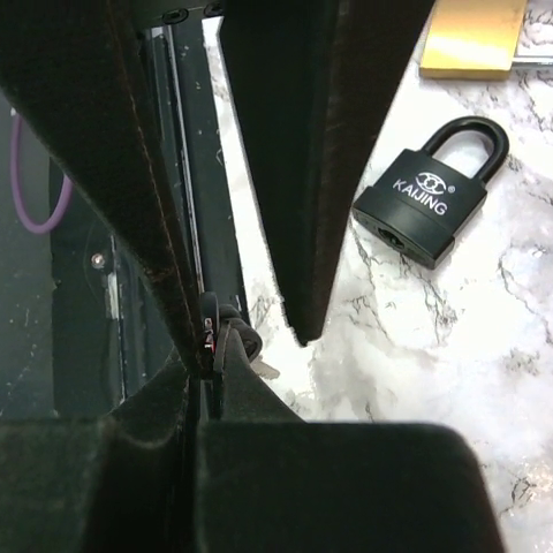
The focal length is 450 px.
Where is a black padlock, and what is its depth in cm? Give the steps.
Pixel: (422, 201)
Opposite edges: (389, 245), (482, 118)
Span in pixels = sqrt((482 - 389)^2 + (245 - 118)^2) = 157 px
Real span: about 8.9 cm
Depth = focal length * real span / span in pixels = 450 * 8.9 / 157 = 25.5 cm
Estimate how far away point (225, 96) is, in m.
0.349
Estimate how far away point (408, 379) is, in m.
0.247
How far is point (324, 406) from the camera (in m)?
0.261
